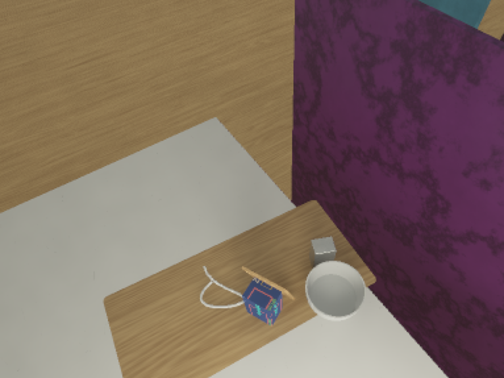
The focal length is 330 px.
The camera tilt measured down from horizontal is 51°.
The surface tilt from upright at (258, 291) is 90°.
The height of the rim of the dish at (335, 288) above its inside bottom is 4.5 centimetres.
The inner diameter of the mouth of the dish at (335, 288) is 11.6 centimetres.
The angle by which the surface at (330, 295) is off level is 0°.
